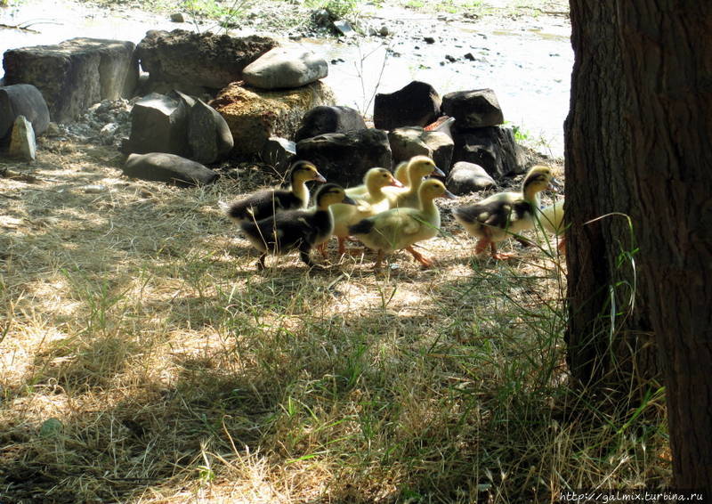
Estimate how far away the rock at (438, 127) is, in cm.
728.5
